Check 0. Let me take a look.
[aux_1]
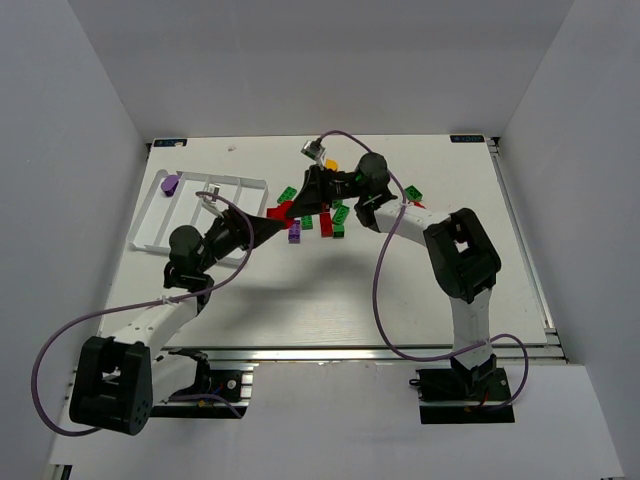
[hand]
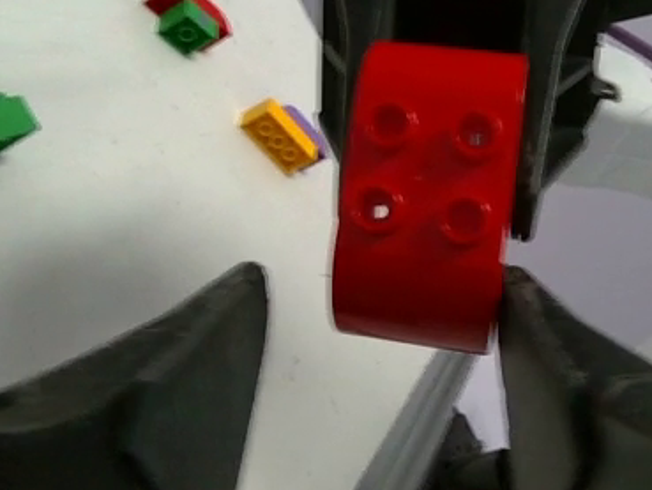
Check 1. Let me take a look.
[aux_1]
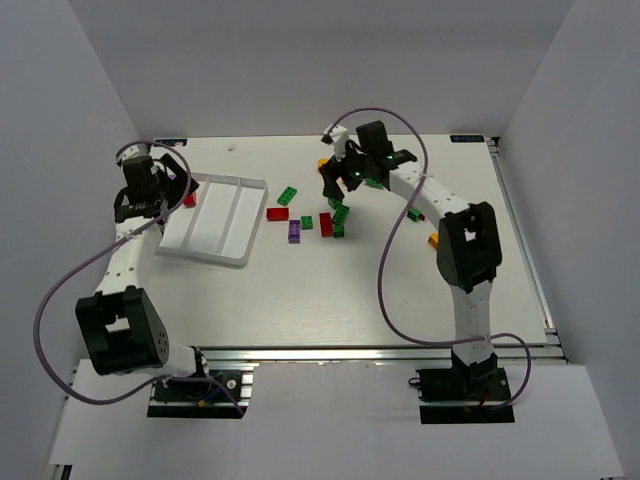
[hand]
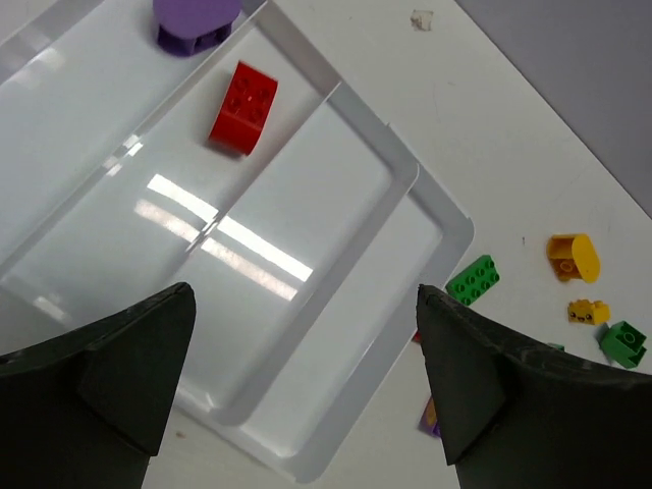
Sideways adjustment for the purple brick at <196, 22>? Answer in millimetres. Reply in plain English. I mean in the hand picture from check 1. Maybe 81 millimeters to the left.
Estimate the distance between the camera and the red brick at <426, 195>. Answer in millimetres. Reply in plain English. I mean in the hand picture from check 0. Looks like 130 millimeters.
